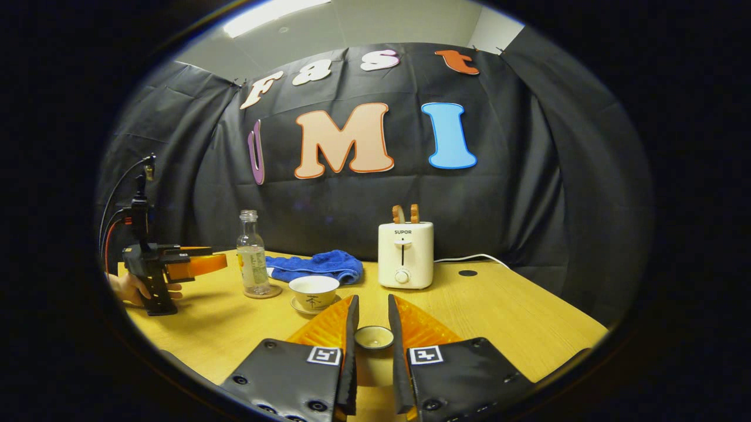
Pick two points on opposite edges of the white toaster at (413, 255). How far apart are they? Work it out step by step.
Physical span ≈ 12.5 cm
Opposite edges: (378, 255), (433, 255)
Span in the image = 433 − 378 = 55 px
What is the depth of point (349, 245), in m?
0.692
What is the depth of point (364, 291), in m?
0.400
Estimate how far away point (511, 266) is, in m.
0.523
